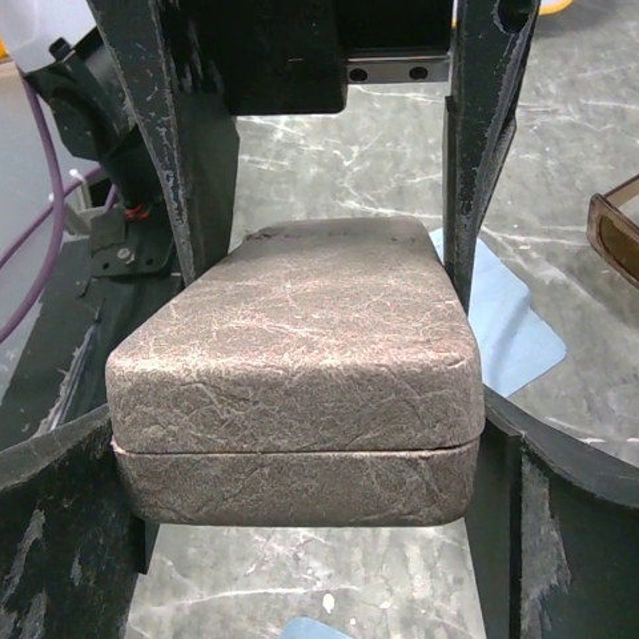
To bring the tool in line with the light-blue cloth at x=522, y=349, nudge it right.
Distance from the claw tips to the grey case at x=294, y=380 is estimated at 6 cm.
